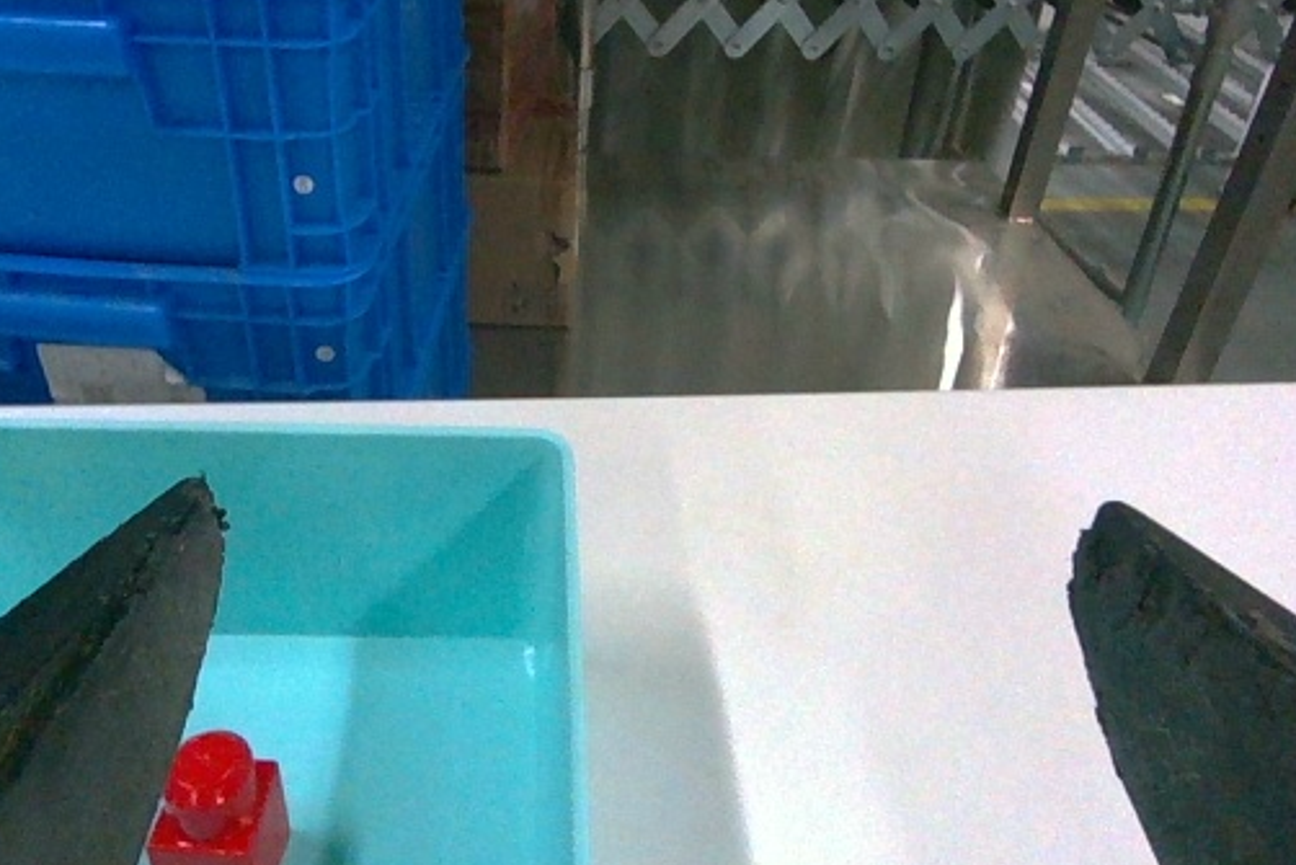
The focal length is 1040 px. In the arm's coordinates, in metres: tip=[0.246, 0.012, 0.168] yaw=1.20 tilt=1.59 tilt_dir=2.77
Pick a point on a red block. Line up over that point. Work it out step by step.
Red block: pixel (220, 814)
Where the gripper would land: below the image
Error right in the image: about -0.100 m
Error up in the image: about 0.105 m
Image right, in the arm's axes = (cos(yaw), sin(yaw)) = (cos(1.20), sin(1.20)) = (0.362, 0.932)
Image up, in the arm's axes = (-sin(yaw), cos(yaw)) = (-0.932, 0.362)
Move = error right * image right + error up * image up = -0.100 * (0.362, 0.932) + 0.105 * (-0.932, 0.362) = (-0.134, -0.055) m
Goal = tip + move = (0.246, 0.012) + (-0.134, -0.055) = (0.112, -0.043) m
Length of the move = sqrt((-0.134)^2 + (-0.055)^2) = 0.145 m
Already lined up (within 0.02 m)? 0.145 >= 0.02, so no
